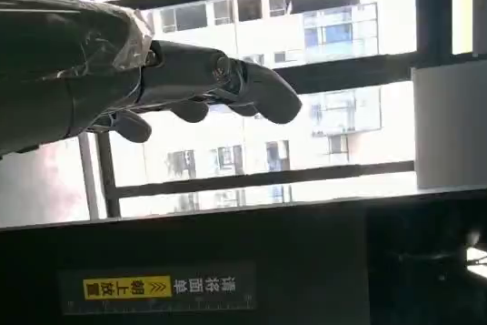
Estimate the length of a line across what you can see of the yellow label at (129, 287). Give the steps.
Real span ≈ 9.0 cm
Edges: (84, 290), (170, 286)
Apparent span = √((170 − 84)² + (290 − 286)²) = 86 px
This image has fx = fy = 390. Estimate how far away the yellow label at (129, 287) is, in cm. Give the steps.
Distance from the camera = focal length × real span ÷ apparent span = 390 × 9.0 ÷ 86 = 40.8 cm
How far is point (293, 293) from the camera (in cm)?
36.6
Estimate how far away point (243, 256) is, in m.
0.37
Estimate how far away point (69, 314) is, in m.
0.40
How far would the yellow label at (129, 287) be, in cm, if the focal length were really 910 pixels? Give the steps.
Distance from the camera = focal length × real span ÷ apparent span = 910 × 9.0 ÷ 86 = 95.2 cm
